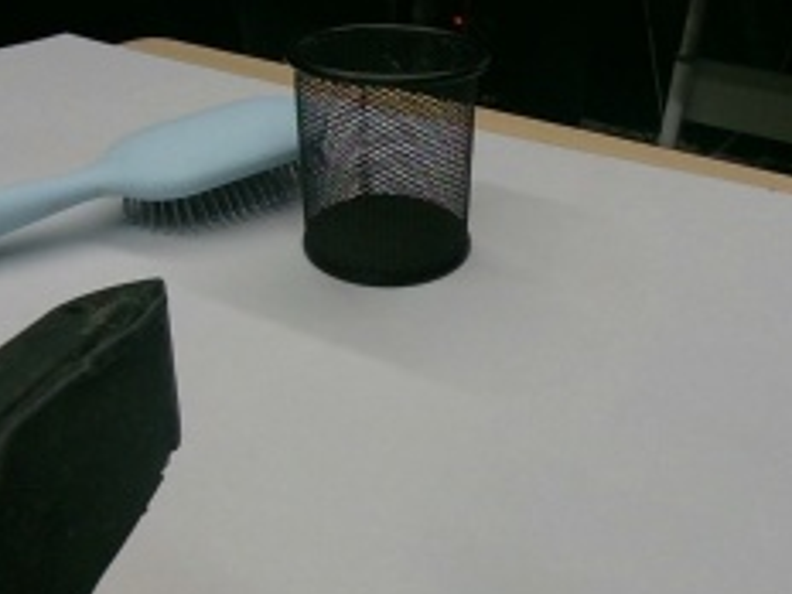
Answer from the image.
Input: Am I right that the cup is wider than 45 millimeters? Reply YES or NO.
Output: YES.
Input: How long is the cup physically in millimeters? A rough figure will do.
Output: Around 128 millimeters.
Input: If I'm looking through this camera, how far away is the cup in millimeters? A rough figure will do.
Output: Around 289 millimeters.
